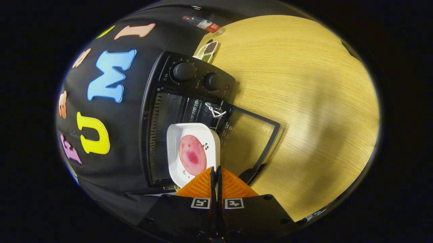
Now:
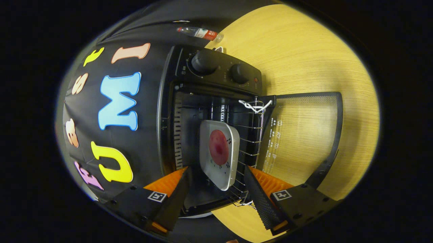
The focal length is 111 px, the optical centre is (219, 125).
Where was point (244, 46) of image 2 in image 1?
[236, 48]
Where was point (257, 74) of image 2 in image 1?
[230, 82]
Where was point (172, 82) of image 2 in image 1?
[155, 85]
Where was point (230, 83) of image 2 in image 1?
[201, 90]
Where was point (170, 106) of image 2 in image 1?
[151, 103]
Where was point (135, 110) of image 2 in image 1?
[122, 84]
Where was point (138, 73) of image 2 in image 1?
[134, 51]
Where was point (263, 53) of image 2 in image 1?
[247, 62]
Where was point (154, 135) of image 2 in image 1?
[134, 110]
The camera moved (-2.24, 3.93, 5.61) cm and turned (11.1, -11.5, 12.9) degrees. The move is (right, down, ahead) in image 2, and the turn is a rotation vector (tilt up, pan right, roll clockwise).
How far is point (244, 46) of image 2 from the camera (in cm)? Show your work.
Same point in image 1: (236, 48)
Lens distortion: too large to triangulate
Estimated depth ~ 23.3 cm
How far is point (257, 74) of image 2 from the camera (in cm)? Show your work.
Same point in image 1: (230, 82)
Lens distortion: too large to triangulate
Estimated depth ~ 17.9 cm
